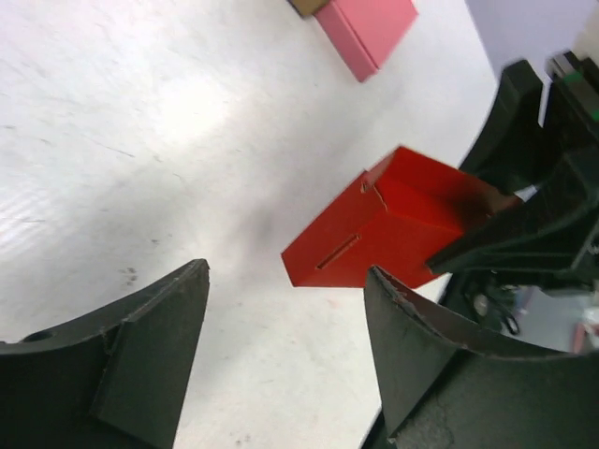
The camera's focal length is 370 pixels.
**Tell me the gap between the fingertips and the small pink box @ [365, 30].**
31.1 cm

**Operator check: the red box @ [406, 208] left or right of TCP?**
Right

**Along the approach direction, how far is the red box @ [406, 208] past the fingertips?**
4.8 cm

